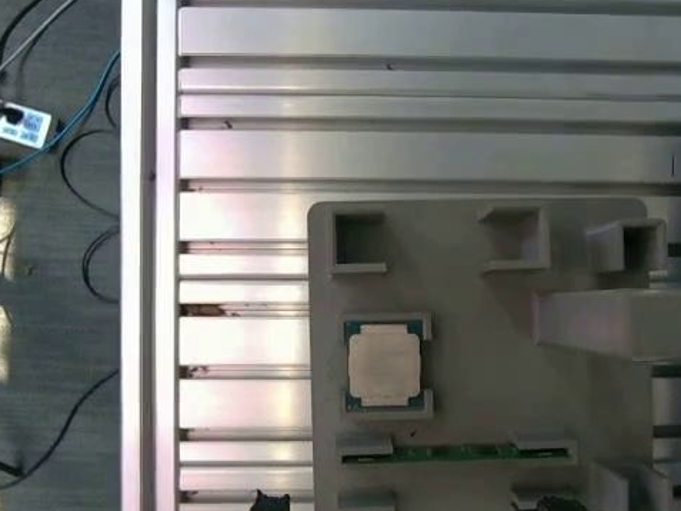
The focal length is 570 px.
- How much distance lies between the grey moulded plastic tray at (496, 304) and the cpu at (384, 367), point to point? Measure in millimeters.
- 82 millimeters
- Pick the farther one: the spot at (34, 423) or the cpu at (384, 367).
- The spot at (34, 423)
- If I'm looking through this camera, how far away is the grey moulded plastic tray at (496, 304)? Measure in millimeters.
- 350 millimeters
- Need to know the nearer one: the spot at (47, 503) or the spot at (297, 221).
- The spot at (297, 221)
- Let me know whether the spot at (254, 398) is farther from the camera than 800 millimeters.
- No
